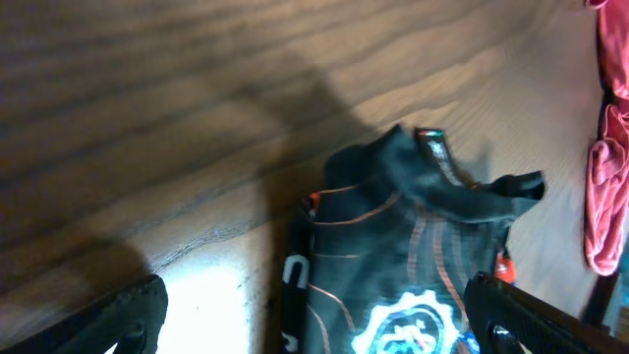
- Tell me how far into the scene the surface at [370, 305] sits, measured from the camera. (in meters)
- About 0.115 m.
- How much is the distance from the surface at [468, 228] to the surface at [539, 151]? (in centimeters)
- About 20.9 cm.
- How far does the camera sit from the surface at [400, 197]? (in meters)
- About 0.117 m.
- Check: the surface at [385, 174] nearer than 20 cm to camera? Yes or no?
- Yes.
